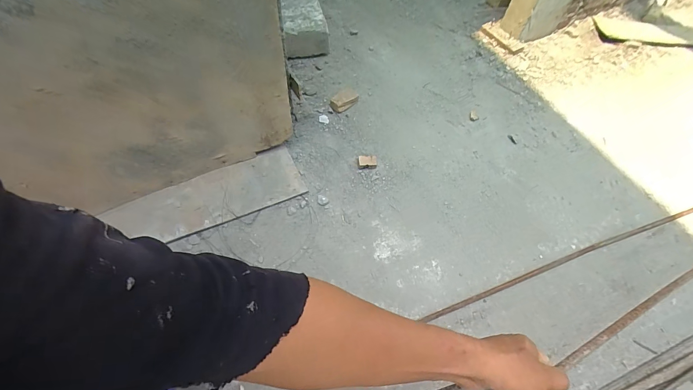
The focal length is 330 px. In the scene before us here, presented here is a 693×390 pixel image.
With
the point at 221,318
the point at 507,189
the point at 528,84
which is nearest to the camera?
the point at 221,318

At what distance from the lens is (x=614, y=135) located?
3.406 feet

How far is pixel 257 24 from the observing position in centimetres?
65.6

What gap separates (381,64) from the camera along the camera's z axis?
119.3 cm

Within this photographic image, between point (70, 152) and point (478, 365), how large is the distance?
81.6 cm

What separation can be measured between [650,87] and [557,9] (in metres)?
0.435

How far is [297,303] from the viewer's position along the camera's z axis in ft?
0.884

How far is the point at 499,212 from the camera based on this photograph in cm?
87.3

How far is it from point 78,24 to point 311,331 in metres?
0.606

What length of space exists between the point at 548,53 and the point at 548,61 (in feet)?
0.174

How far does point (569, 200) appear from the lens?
90.1cm

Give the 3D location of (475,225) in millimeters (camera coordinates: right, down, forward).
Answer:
(335, 79, 847)

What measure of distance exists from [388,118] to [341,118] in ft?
0.492

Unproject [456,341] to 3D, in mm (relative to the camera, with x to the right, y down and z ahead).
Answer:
(112, 150, 334)

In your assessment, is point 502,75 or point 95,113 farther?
point 502,75

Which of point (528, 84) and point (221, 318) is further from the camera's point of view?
point (528, 84)

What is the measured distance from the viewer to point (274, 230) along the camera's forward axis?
81.6 cm

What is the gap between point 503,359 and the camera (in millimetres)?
339

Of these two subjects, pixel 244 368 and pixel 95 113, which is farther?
pixel 95 113

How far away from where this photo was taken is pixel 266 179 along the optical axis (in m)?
0.875

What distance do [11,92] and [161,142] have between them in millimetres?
250

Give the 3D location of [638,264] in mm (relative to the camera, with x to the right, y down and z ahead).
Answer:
(726, 172, 814)

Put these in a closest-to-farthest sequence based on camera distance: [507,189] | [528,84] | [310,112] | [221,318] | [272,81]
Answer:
[221,318] → [272,81] → [507,189] → [310,112] → [528,84]
